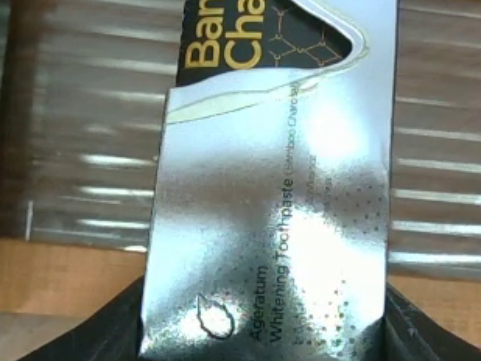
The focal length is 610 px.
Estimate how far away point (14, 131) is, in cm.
18.8
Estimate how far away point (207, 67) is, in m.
0.125
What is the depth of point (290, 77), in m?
0.125
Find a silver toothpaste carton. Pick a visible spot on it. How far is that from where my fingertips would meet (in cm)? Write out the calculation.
Where the fingertips would meet: pixel (263, 290), depth ≈ 14.9 cm
Silver toothpaste carton: pixel (268, 234), depth ≈ 12.2 cm
Forward = object depth - fingertip depth = 12.2 - 14.9 = -2.7 cm
Right of the fingertips ≈ 0.1 cm
Down from the fingertips ≈ -1.4 cm
Total distance = √(forward² + right² + down²) = √((-2.7)² + 0.1² + (-1.4)²) = 3.0 cm
